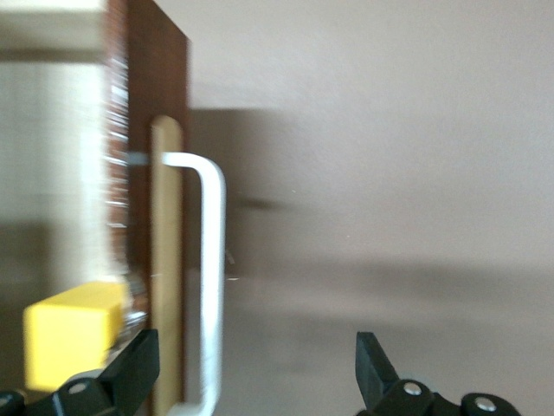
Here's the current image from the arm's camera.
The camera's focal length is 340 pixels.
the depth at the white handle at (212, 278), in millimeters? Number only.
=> 195
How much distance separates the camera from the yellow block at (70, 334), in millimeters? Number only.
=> 192
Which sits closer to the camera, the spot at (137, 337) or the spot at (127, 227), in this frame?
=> spot at (137, 337)
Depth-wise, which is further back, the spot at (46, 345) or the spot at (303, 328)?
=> spot at (303, 328)
